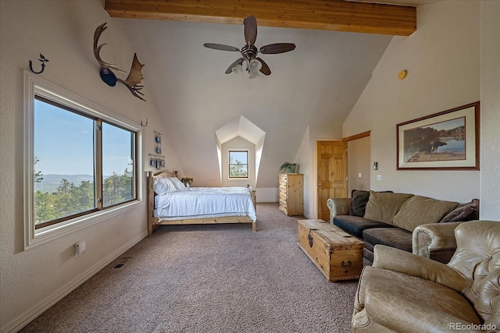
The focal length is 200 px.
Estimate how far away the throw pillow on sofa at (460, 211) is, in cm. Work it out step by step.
Edge pixels: (440, 221), (479, 215)
Physical span ≈ 39.5 cm
Span in pixels = √((479 - 440)² + (221 - 215)²) = 39 px
Distance from the camera = focal length · physical span / span in pixels = 200 · 39.5 / 39 = 202.6 cm
